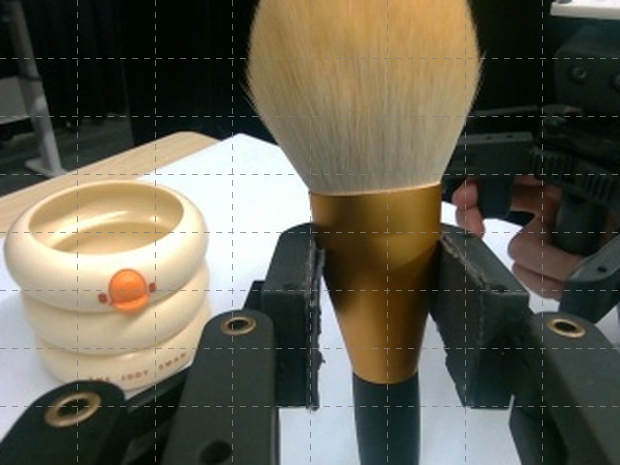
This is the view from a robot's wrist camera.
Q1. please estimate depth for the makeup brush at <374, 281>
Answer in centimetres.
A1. 8.4 centimeters.

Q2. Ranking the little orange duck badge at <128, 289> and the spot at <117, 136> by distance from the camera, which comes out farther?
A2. My answer is the spot at <117, 136>.

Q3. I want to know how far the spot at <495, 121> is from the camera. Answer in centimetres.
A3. 21.8 centimeters, roughly.

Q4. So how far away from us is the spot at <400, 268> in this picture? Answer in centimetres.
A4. Depth: 8.4 centimeters.

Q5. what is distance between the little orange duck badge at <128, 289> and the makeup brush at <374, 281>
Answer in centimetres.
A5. 16.6 centimeters or so.

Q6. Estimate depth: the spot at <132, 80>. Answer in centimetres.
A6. It's 147.1 centimeters away.

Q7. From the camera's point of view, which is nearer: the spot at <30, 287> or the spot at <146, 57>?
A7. That would be the spot at <30, 287>.

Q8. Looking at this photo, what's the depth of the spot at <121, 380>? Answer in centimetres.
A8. The camera is 25.0 centimeters from the spot at <121, 380>.

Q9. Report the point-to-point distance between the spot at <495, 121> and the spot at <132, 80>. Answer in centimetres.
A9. ~150.6 centimeters

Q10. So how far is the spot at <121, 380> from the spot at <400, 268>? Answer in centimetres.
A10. About 22.4 centimeters apart.

